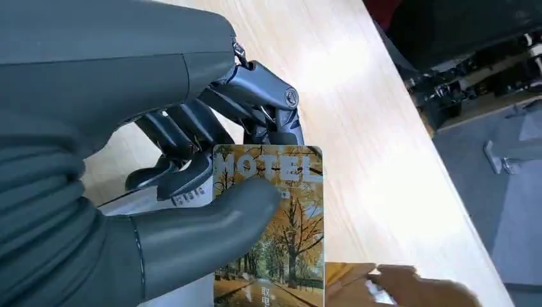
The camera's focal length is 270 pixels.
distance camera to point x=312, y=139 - 27.9 centimeters
